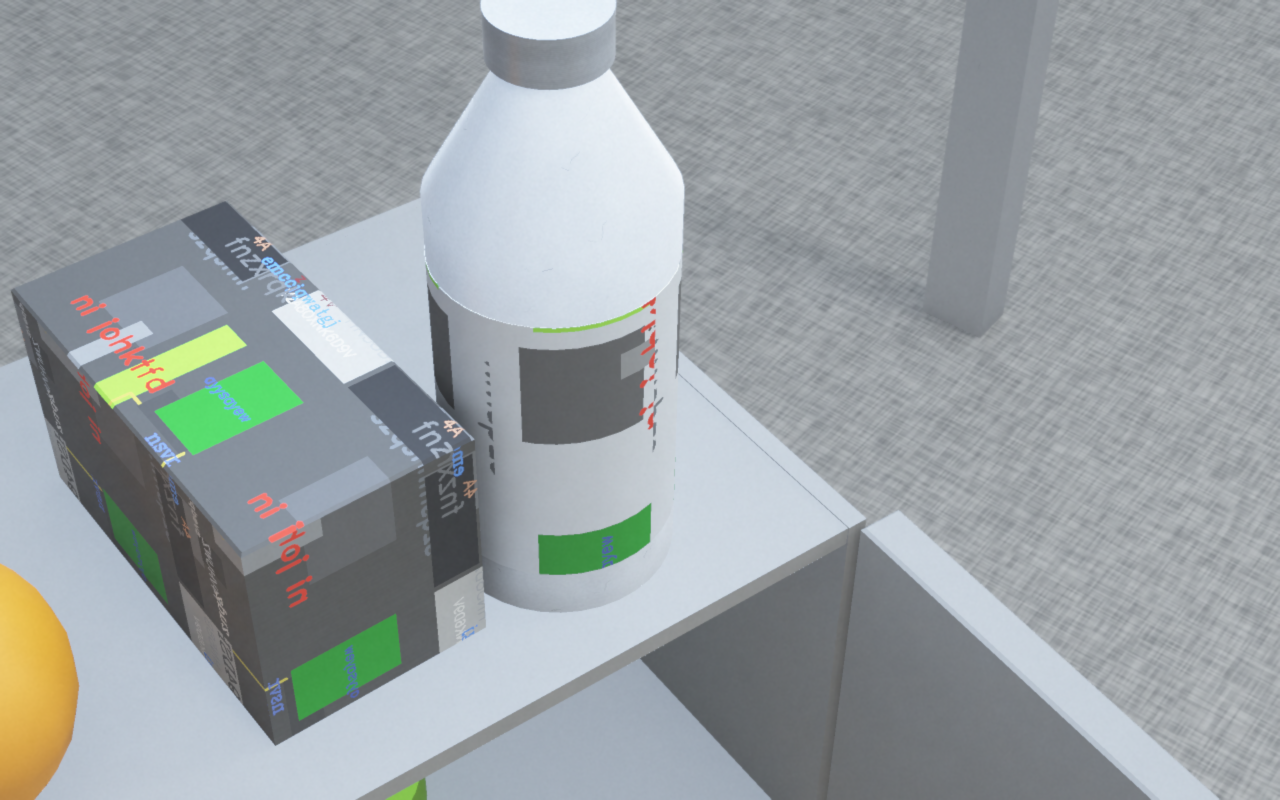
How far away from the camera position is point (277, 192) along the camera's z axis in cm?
264.1

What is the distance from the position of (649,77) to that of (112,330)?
2.400m

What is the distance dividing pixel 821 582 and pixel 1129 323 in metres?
1.971

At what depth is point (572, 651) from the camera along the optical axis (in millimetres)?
519

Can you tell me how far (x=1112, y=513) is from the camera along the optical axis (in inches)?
87.31

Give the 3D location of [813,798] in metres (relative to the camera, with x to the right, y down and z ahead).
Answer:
(0.056, 0.129, 0.640)

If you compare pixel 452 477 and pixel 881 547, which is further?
pixel 881 547

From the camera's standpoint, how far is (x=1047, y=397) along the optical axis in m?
2.359

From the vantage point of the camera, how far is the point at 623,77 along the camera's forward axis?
9.369ft

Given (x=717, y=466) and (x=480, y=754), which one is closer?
(x=717, y=466)

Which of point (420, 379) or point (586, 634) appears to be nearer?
point (586, 634)

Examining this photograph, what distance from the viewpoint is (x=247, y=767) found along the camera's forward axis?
490 mm

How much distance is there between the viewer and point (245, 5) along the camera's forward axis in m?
2.988

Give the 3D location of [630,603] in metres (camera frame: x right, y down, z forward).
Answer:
(-0.003, 0.055, 0.531)

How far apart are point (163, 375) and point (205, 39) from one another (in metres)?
2.537

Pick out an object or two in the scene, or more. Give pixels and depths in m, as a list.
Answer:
- bottle (558, 309): 0.457 m

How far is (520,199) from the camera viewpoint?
446 millimetres

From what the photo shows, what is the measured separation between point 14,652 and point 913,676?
0.818ft
